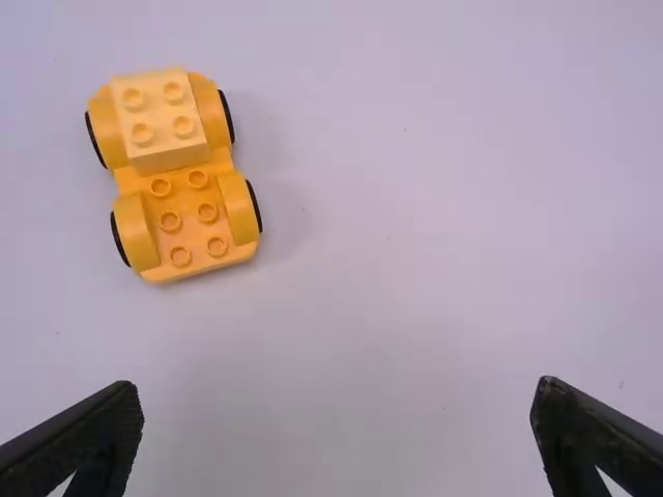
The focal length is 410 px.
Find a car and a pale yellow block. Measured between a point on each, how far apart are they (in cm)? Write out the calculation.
Car: pixel (188, 222), depth ≈ 17.7 cm
Pale yellow block: pixel (159, 116), depth ≈ 16.5 cm
Offset in the image plane ≈ 4.3 cm
Depth offset = 17.7 - 16.5 = 1.2 cm
Distance = √(offset in the image plane² + depth offset²) = √(4.3² + 1.2²) = 4.5 cm
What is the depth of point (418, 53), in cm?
25.0
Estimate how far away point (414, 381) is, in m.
0.21
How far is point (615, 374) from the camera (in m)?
0.23
